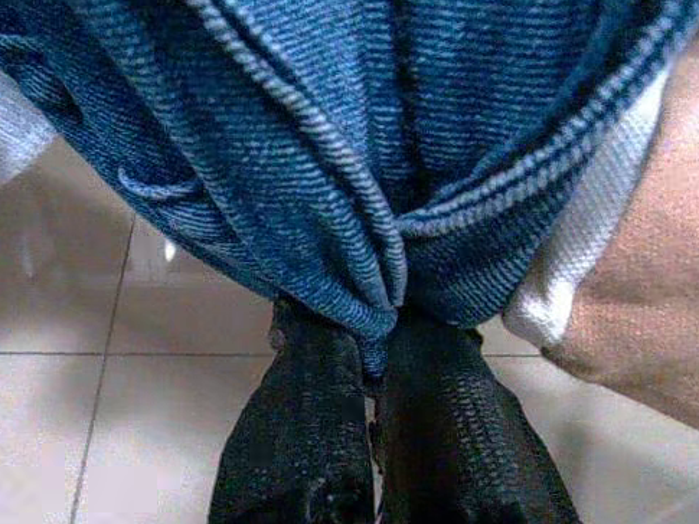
From where this photo was taken, how far away is the spot at [231, 503]?
A) 29 millimetres
B) 61 millimetres
B)
How far does the camera sit from the spot at [476, 200]?
A) 35 millimetres
B) 18 millimetres
C) 67 millimetres
C)
Out of the spot at [75, 418] and the spot at [287, 254], which one is the farther away?
A) the spot at [287, 254]
B) the spot at [75, 418]
B)
Find the distance between the spot at [476, 200] and the spot at [287, 254].
A) 24 millimetres
B) 95 millimetres
C) 190 millimetres
D) 48 millimetres
A)
Not the pixel distance, the real one: how far is the spot at [231, 503] from the spot at [160, 104]?
A) 75 millimetres
B) 43 millimetres
B)
What depth does the camera see the spot at [160, 104] at?
A) 122 millimetres
B) 496 millimetres
C) 60 millimetres
D) 246 millimetres
C)
